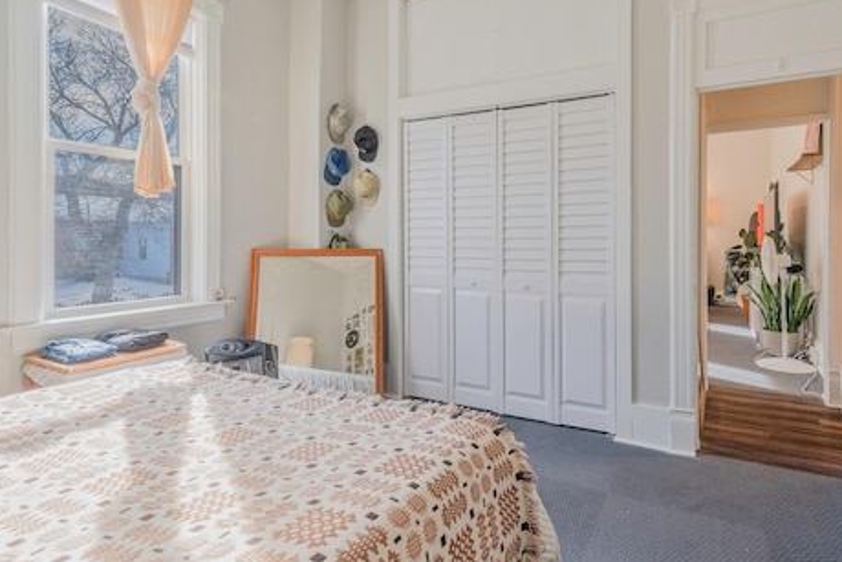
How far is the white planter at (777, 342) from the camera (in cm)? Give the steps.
Endpoints: (759, 341), (799, 345)
True size ≈ 37.0 cm
Apparent size = √((799 − 759)² + (345 − 341)²) = 40 px
Focal length ≈ 490 px
Depth = focal length × true size ÷ apparent size = 490 × 37.0 ÷ 40 = 453.2 cm
